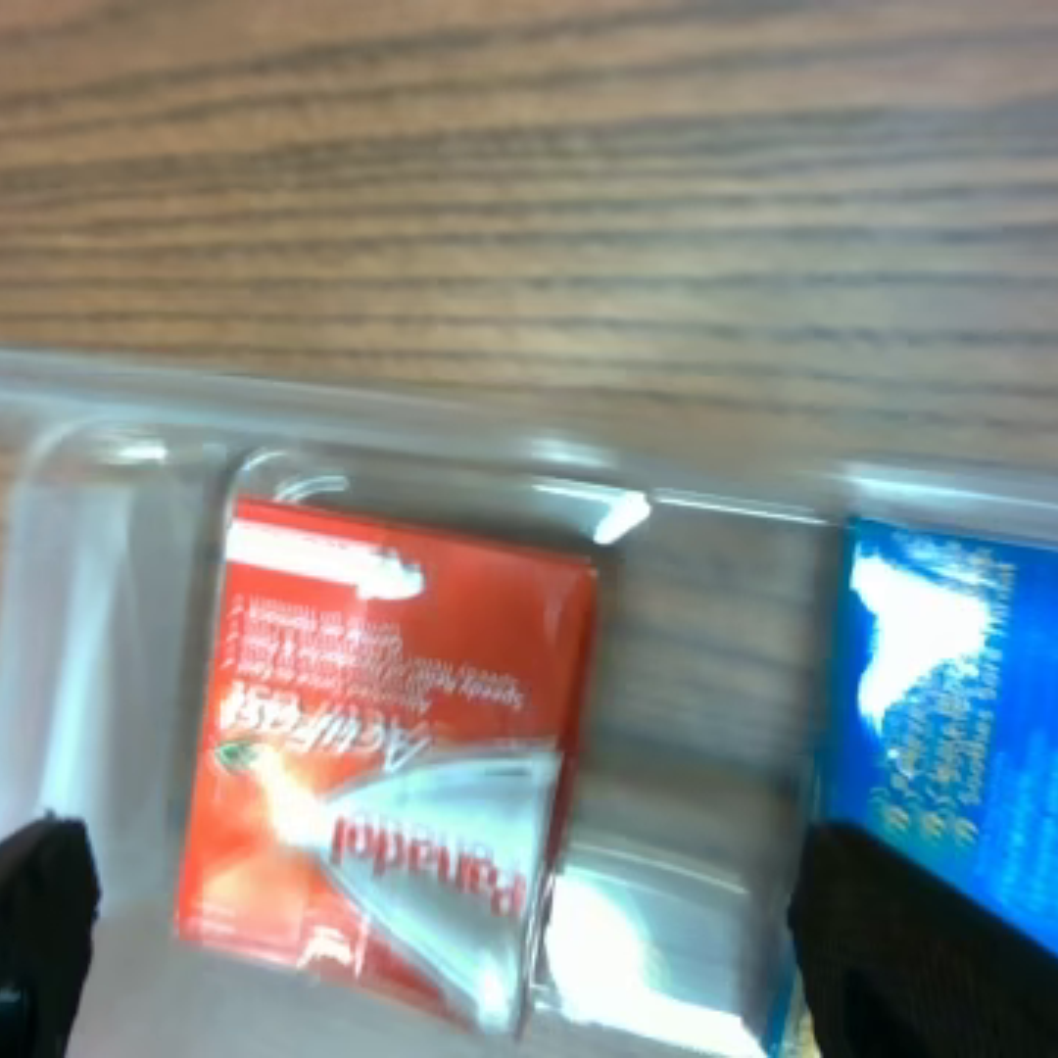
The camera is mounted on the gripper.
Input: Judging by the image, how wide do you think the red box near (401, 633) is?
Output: about 69 millimetres
